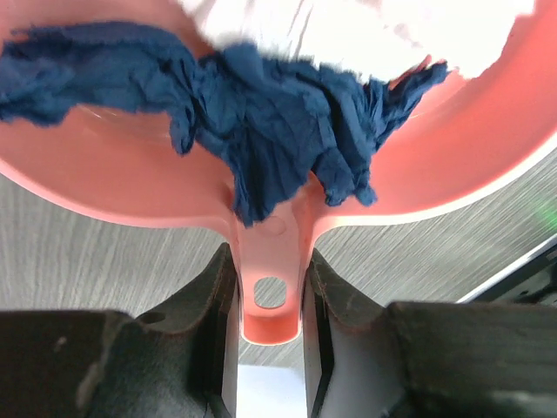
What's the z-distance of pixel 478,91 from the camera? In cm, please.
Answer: About 9.3 centimeters.
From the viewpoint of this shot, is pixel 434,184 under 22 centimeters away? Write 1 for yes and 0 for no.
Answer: 1
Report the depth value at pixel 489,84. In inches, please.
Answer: Pixel 489,84 sits about 3.5 inches away.
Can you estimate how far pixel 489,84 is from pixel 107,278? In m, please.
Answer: About 0.206 meters.
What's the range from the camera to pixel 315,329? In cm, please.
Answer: Estimated at 7.9 centimeters.
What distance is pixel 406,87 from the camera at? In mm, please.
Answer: Around 83 millimeters.
